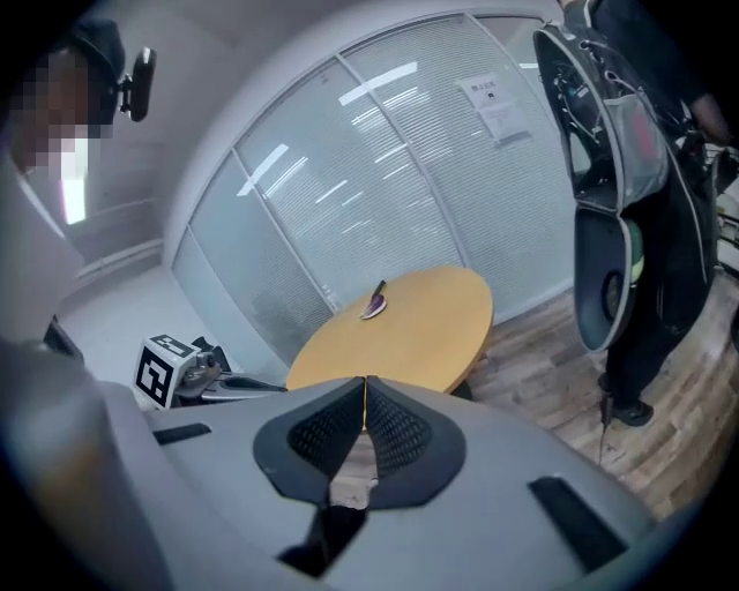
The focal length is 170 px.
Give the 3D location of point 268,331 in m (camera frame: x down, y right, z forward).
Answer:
(0.458, -1.178, 1.877)

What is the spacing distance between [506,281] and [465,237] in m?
0.48

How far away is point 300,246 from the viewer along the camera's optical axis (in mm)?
1339

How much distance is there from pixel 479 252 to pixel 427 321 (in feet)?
2.77

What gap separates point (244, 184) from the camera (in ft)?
3.91

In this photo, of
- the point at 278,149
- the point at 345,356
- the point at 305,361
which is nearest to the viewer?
the point at 345,356

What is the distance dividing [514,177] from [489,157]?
8.56 inches

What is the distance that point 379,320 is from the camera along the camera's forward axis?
0.81 meters

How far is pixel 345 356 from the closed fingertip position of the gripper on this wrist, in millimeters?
632

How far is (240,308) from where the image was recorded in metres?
1.83

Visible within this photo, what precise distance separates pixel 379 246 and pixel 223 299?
2.05m

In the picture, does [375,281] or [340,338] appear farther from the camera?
[375,281]

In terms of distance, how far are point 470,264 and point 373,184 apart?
2.858 ft

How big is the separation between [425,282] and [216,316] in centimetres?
277.1

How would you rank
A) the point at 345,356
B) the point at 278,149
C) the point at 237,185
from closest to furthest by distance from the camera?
the point at 345,356
the point at 278,149
the point at 237,185

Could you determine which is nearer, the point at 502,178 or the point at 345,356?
the point at 345,356

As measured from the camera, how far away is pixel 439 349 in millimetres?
449

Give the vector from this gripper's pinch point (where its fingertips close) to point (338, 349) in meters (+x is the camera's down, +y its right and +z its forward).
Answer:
(0.206, -0.129, 0.673)

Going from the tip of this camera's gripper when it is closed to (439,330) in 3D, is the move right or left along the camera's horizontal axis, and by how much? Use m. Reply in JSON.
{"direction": "right", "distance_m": 0.227}

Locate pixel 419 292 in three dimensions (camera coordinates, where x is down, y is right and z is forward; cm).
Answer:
(-0.2, 24.7, 82.1)

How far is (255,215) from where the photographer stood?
1.30 meters

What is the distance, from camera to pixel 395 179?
39.87 inches

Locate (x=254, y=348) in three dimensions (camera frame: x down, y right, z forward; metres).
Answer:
(0.756, -1.562, 2.100)

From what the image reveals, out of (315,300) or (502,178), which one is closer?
(502,178)

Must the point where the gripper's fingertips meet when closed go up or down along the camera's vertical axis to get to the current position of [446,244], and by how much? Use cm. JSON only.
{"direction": "up", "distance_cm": 38.9}

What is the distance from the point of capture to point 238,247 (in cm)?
147.1

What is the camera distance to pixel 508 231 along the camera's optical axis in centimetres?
97.8
